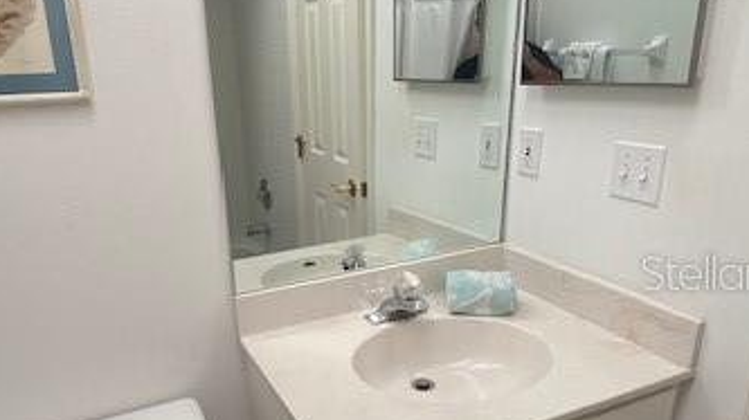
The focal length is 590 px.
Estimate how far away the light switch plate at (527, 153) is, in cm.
143.2
